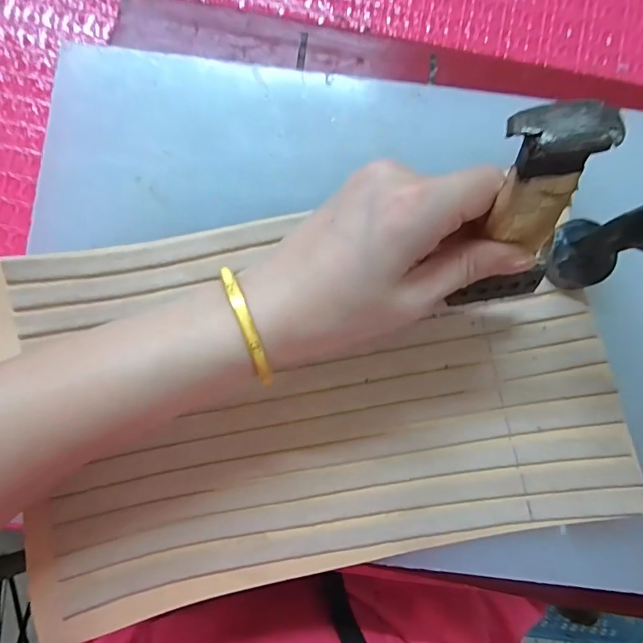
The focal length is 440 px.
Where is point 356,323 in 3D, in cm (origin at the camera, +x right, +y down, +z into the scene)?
(1.3, 0.1, 16.7)

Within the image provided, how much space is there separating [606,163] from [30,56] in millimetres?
366

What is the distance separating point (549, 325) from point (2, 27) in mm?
385

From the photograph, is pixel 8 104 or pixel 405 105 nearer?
pixel 405 105

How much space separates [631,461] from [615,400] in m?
0.030

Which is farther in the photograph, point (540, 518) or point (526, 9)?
point (526, 9)

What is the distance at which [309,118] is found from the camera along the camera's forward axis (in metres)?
0.245

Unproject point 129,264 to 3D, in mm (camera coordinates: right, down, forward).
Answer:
(-102, -30, 231)

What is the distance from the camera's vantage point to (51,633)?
20.2 centimetres

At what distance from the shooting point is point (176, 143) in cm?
24.2

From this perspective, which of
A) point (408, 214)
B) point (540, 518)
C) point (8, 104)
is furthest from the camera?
point (8, 104)

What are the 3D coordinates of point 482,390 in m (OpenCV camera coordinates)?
(0.086, 0.037, 0.238)

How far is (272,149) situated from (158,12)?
4.69 inches

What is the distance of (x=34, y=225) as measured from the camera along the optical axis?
234 mm

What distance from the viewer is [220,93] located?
243 mm

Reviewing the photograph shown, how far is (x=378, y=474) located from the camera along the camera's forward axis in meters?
0.235

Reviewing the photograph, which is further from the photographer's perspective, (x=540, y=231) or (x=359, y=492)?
(x=359, y=492)

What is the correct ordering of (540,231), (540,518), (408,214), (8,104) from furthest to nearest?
(8,104)
(540,518)
(540,231)
(408,214)

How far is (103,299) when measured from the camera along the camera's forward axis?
0.226 metres

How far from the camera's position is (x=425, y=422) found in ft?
0.784

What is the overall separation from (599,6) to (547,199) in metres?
0.243

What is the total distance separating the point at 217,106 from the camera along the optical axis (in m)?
0.243

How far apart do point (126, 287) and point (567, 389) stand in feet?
0.773
